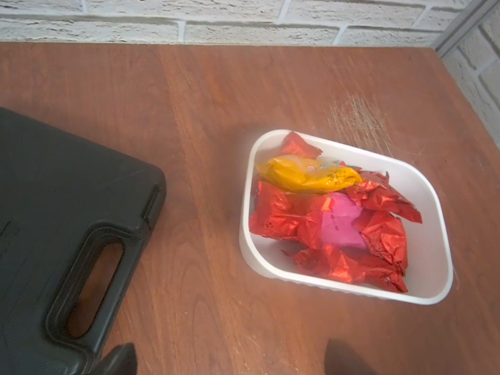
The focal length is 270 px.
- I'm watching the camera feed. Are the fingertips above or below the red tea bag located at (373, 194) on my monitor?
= below
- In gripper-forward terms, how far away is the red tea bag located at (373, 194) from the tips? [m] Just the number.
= 0.22
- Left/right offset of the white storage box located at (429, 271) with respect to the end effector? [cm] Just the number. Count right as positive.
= 23
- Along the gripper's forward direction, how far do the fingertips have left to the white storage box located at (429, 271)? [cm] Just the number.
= 18
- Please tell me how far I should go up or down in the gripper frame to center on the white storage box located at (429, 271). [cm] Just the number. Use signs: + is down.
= 12
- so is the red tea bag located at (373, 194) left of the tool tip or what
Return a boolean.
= false
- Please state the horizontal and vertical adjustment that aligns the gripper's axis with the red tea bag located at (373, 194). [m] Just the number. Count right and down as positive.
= [0.16, 0.05]
